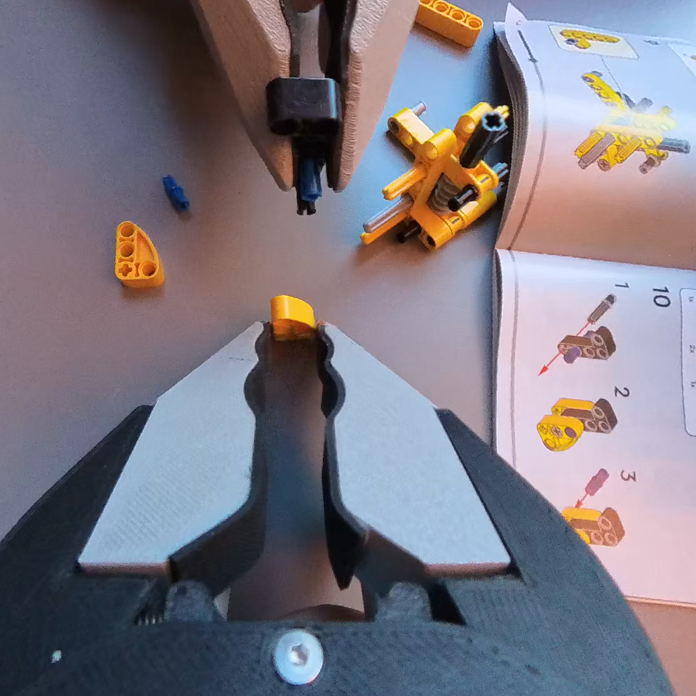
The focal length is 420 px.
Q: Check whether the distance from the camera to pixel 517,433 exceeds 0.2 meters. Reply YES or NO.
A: NO.
